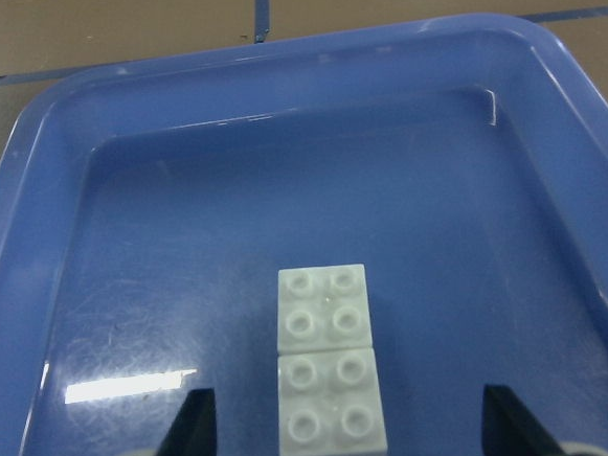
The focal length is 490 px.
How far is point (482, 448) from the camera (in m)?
0.151
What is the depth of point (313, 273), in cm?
17.8
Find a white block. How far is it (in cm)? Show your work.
Location: (331, 413)
Endpoints: (279, 414), (380, 405)
Size in pixels = sqrt((380 - 279)^2 + (414 - 405)^2) = 101 px
Physical size ≈ 3.1 cm
Distance = focal length * physical size / size in pixels = 490 * 3.1 / 101 = 15.0 cm
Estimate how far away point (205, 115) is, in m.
0.262
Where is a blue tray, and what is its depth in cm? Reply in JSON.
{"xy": [445, 154], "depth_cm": 23.5}
